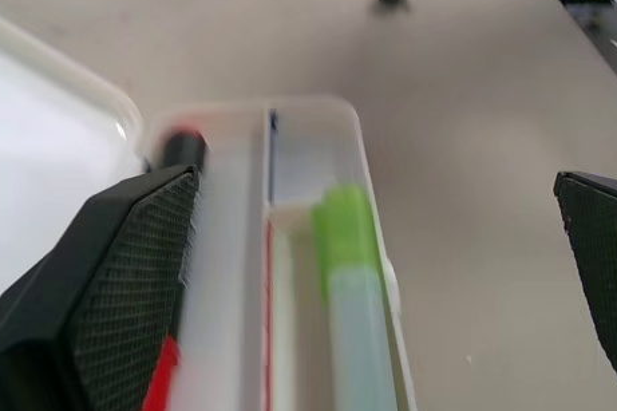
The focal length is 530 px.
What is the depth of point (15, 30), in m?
0.20
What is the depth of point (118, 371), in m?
0.07
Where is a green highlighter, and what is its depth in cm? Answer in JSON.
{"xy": [344, 221], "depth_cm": 17.0}
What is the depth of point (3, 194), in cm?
16.5
